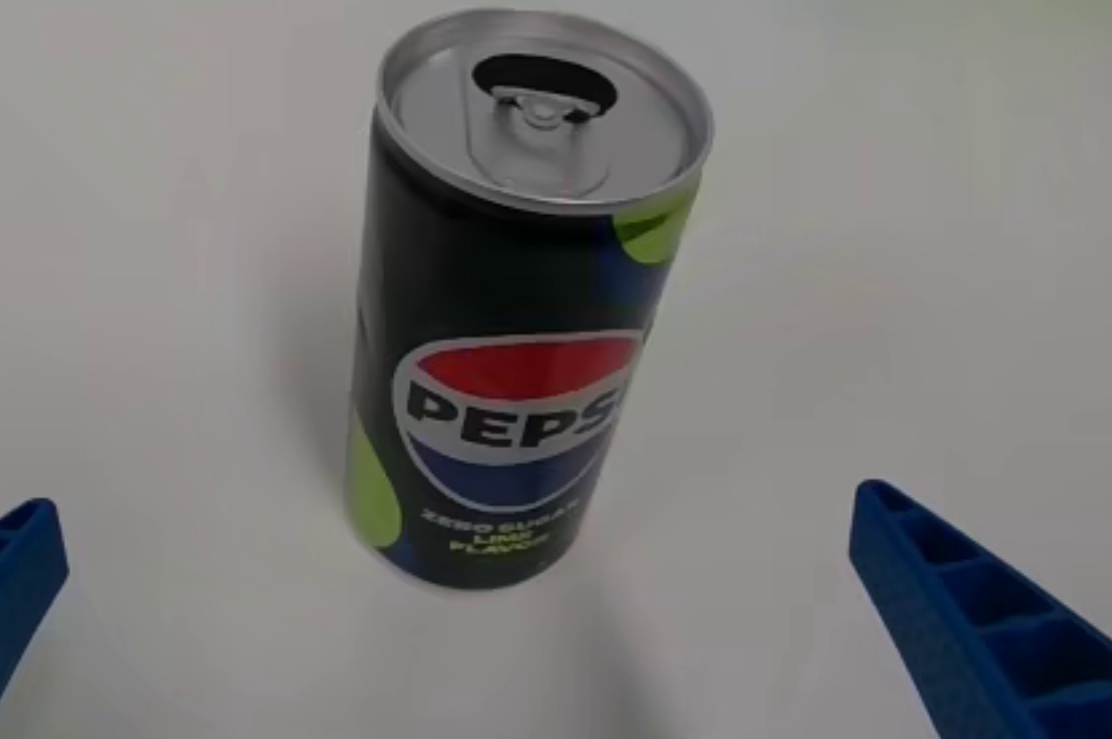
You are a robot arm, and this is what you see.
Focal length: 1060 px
In reality, the can is 4.7 cm wide.
The z-distance from the camera to the can is 14.3 cm.
Judging from the image, the can is about 10.7 cm long.
